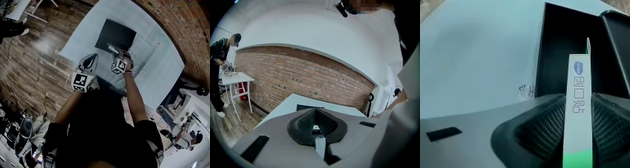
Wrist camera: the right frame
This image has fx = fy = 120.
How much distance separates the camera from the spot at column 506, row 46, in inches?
7.3 in

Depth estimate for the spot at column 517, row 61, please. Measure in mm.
180 mm

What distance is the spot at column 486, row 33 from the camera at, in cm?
18.8 cm

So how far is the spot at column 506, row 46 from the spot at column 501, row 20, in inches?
2.0 in

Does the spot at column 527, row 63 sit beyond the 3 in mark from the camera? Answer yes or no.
yes

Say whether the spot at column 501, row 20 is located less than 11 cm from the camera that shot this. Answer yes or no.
no

